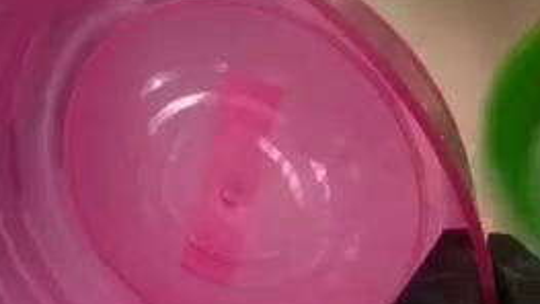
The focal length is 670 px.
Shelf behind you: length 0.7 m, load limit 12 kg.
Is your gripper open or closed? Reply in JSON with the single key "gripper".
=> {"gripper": "closed"}
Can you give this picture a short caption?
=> Shiny pink bowl beside something green
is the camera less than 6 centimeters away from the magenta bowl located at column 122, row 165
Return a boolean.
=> False
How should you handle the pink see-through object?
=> Hold the rim gently and keep it steady
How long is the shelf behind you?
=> 0.7 m
